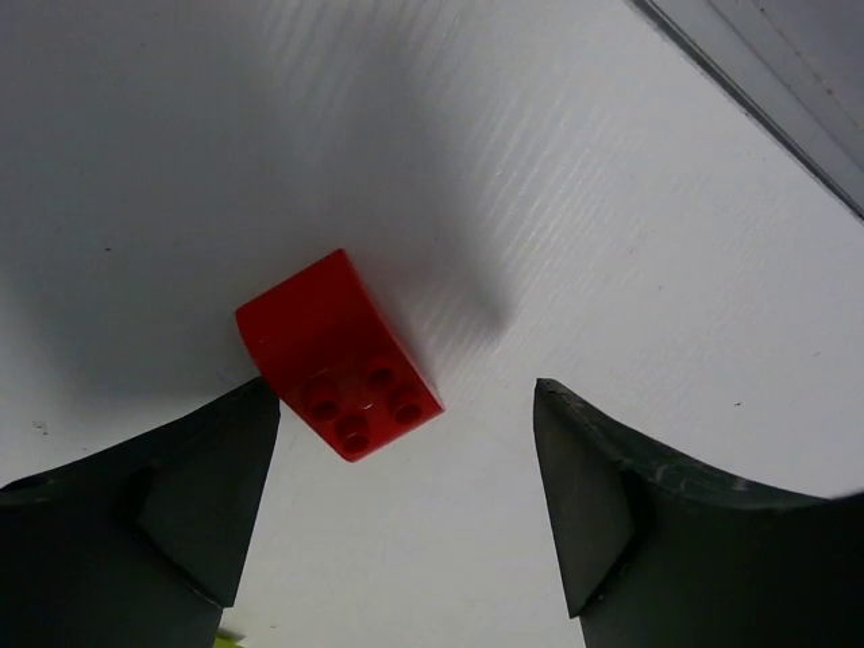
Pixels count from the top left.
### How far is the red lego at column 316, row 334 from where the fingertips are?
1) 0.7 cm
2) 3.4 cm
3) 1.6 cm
2) 3.4 cm

